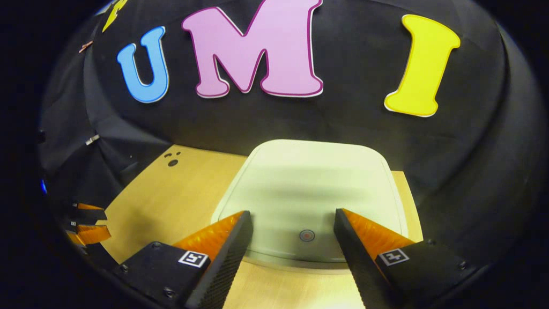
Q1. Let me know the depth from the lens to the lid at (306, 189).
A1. It's 19.1 cm away.

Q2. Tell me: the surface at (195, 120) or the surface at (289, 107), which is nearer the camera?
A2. The surface at (289, 107), it seems.

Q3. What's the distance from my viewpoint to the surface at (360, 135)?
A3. It's 42.5 cm away.

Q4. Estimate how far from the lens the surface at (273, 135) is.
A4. It's 52.3 cm away.

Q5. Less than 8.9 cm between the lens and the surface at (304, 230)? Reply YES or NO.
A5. NO.

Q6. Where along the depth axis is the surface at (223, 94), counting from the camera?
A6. 42.8 cm from the camera.

